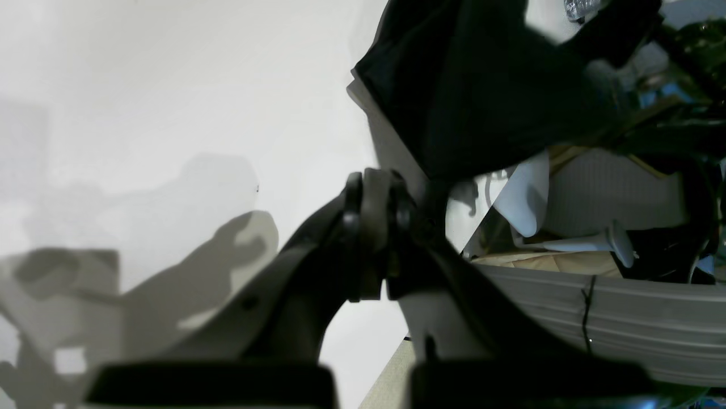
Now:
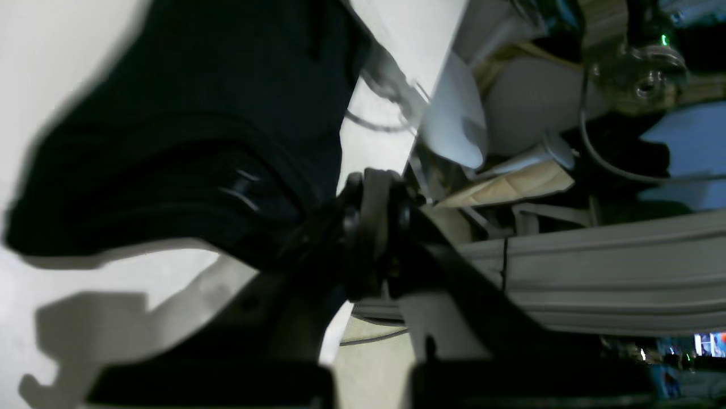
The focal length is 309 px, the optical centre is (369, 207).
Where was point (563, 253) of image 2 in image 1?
[654, 299]
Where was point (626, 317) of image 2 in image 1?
[708, 366]
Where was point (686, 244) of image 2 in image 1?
out of view
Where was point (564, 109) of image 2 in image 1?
[631, 209]
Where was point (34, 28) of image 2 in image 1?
out of view
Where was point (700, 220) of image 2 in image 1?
out of view
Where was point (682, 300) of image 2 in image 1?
out of view
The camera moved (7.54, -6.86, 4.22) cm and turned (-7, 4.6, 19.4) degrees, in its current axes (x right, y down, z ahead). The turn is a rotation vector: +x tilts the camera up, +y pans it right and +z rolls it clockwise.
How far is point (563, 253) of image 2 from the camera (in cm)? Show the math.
In image 1: (654, 299)
Lens distortion: small
Corrected for the turn = (654, 299) rotated by (7, -4.6, -19.4) degrees = (616, 168)
Disparity in y = 168 - 253 = -85 px
Pixels from centre = 168 - 207 = -39 px
Depth = (focal length * move down - pixels from centre * move ahead) / disparity = (309 * (-6.86) - (-39) * 4.22) / (-85) = (-2119.74 - (-164.58)) / (-85) = -1955.16 / (-85) = 23.0 cm
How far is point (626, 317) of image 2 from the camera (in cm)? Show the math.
In image 1: (708, 366)
Lens distortion: too large to triangulate
Depth by eye ≈ 19.6 cm
